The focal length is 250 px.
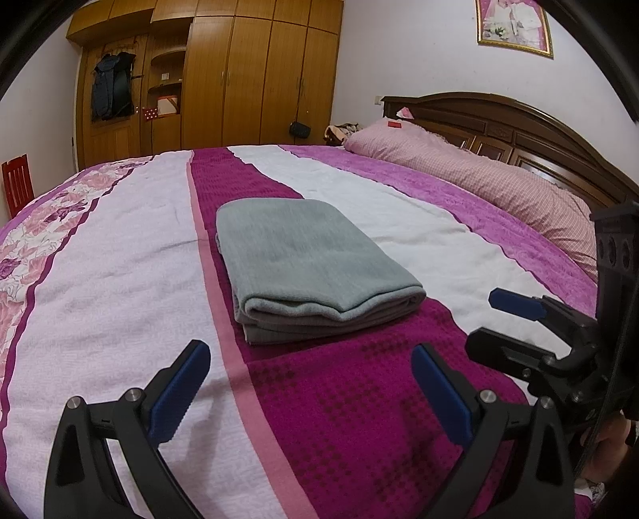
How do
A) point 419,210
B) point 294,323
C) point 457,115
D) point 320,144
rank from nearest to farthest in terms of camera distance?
1. point 294,323
2. point 419,210
3. point 457,115
4. point 320,144

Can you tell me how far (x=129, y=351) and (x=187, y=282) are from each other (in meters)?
0.084

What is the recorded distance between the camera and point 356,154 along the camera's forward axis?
1250 mm

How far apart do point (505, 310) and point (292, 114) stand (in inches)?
107.79

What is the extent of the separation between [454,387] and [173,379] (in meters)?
0.099

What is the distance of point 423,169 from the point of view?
905mm

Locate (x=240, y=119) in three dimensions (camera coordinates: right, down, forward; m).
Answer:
(-0.682, -1.556, 2.045)

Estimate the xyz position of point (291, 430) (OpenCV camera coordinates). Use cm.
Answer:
(-0.9, 8.1, 10.8)

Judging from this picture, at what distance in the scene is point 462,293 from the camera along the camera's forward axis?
8.95 inches

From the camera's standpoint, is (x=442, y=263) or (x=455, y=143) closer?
(x=442, y=263)

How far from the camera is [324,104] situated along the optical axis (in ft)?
7.576

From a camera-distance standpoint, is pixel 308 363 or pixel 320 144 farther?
pixel 320 144

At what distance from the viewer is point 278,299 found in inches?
5.26

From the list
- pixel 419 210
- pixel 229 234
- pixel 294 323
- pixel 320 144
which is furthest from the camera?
pixel 320 144

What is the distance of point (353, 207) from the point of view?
0.398m

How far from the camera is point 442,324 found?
0.184m

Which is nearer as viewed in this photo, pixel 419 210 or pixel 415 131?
pixel 419 210

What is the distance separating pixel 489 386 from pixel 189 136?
104.07 inches

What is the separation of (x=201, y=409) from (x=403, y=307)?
15.8 cm

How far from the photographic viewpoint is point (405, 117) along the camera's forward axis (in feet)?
4.869

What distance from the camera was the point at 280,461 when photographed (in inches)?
3.65

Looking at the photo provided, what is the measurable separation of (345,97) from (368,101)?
40.8 cm

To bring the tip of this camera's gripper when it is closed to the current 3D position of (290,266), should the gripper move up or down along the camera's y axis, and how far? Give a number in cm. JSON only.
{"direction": "up", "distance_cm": 4.0}

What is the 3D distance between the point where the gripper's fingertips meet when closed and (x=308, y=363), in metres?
0.025

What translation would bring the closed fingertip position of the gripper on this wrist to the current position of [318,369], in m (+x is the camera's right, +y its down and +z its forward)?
(0.007, 0.024, 0.012)

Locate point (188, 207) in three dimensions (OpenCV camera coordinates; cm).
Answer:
(-18.3, -10.1, 33.4)

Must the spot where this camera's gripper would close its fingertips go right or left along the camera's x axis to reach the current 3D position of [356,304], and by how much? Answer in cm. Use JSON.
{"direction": "right", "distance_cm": 3.2}
